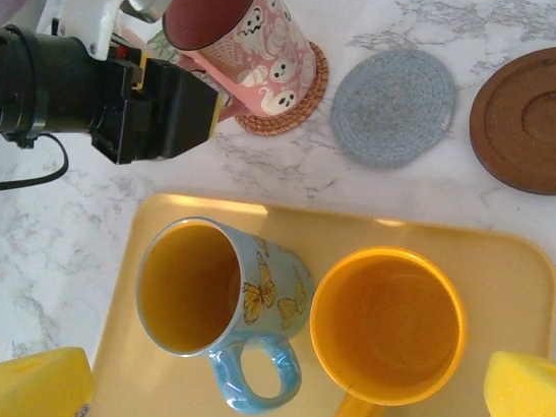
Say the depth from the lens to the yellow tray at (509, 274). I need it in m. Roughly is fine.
~0.27 meters
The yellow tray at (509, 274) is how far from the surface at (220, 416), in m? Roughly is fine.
~0.26 meters
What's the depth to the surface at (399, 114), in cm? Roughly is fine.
~33 centimeters
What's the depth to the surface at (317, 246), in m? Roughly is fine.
~0.34 meters
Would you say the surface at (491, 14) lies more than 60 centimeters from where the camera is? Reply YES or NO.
NO
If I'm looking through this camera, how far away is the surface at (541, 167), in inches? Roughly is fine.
~11 inches
